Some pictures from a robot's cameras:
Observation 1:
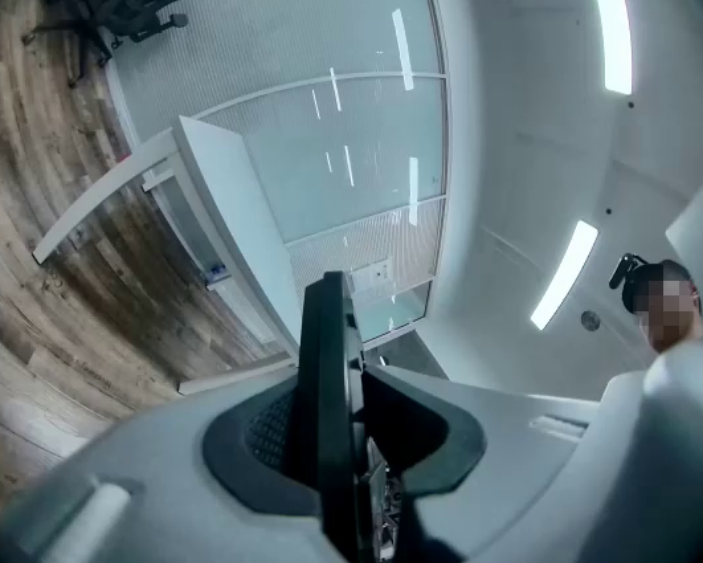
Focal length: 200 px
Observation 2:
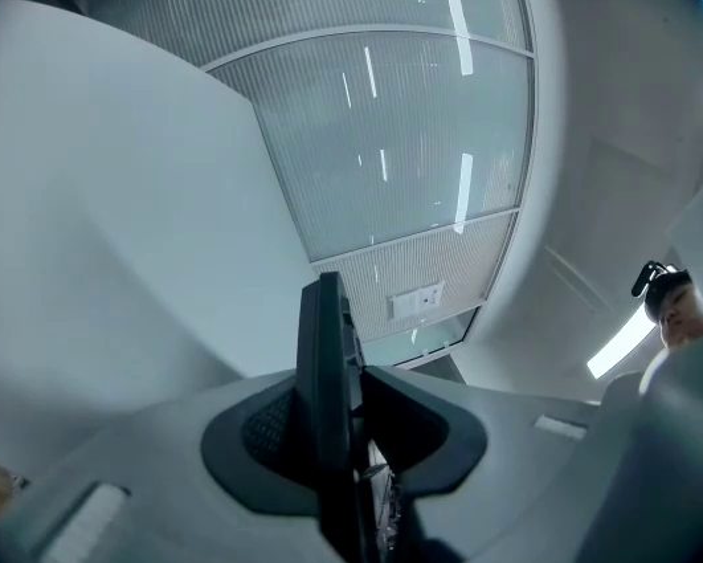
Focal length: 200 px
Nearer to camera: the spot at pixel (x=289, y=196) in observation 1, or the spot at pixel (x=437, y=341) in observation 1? spot at pixel (x=289, y=196) in observation 1
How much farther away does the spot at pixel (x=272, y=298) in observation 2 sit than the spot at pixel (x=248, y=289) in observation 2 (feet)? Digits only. 0.4
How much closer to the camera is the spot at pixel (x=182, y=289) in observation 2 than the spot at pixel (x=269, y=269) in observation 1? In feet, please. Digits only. 1.8
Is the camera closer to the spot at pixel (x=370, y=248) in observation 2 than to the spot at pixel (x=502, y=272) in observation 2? Yes
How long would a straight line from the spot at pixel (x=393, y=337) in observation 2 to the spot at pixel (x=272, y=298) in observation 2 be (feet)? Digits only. 5.5
